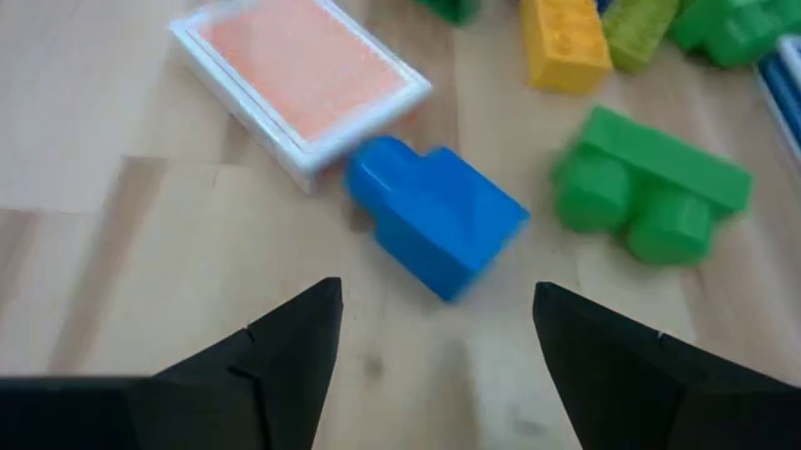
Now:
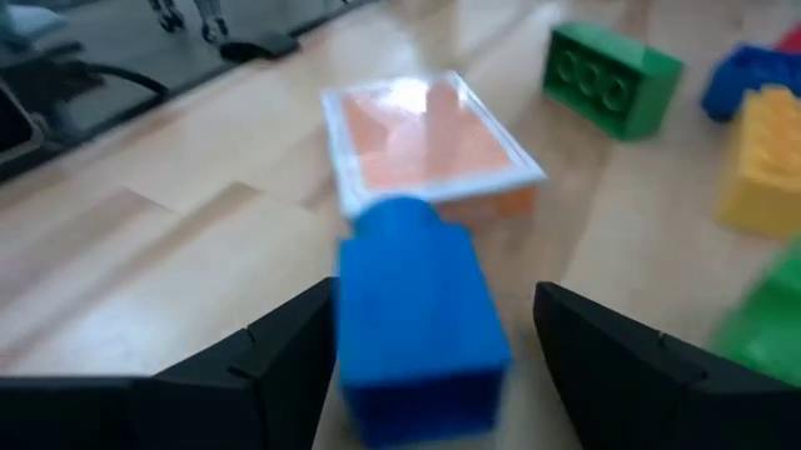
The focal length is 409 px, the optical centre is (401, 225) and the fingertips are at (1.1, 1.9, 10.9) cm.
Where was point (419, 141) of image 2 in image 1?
[316, 75]
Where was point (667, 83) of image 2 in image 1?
out of view
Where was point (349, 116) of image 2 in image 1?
[229, 59]
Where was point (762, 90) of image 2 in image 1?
out of view
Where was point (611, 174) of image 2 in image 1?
[459, 62]
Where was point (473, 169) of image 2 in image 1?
[378, 94]
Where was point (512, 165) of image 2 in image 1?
[405, 82]
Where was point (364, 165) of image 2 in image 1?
[287, 117]
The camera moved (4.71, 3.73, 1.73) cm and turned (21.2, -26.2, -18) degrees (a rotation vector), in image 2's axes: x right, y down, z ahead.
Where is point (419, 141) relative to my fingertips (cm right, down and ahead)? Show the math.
Match in image 1: (316, 75)
Lens distortion: small
Corrected for the turn = (316, 75) rotated by (-21.2, 26.2, 18) degrees = (531, 242)
Shift in x = 531 - 419 = 112 px
Pixels from centre = 531 - 401 = 130 px
Depth = (focal length * move right - pixels from centre * move ahead) / shift = (409 * 4.71 - 130 * 1.73) / 112 = (1926.39 - 224.9) / 112 = 1701.49 / 112 = 15.2 cm
Right of the camera = (x - centre x) * depth / focal length = (419 - 401) * 15.2 / 409 = 0.7 cm
Down from the camera = (y - centre y) * depth / focal length = (141 - 225) * 15.2 / 409 = -3.1 cm
From the fingertips = (right, down, depth) - fingertips = (0.7, -3.1, 15.2) - (1.1, 1.9, 10.9) = (-0.4, -5.0, 4.3) cm
If I closed now, would that point be between the fingertips? no
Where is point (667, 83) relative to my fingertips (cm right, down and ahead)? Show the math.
Match in image 1: out of view, so can't triangulate
Depth by eye ≈ 16.0 cm
Right of the camera ≈ 10.5 cm
Down from the camera ≈ -5.7 cm
From the fingertips = (right, down, depth) - fingertips = (10.5, -5.7, 16.0) - (1.1, 1.9, 10.9) = (9.4, -7.6, 5.1) cm
If I closed now, would that point be between the fingertips? no
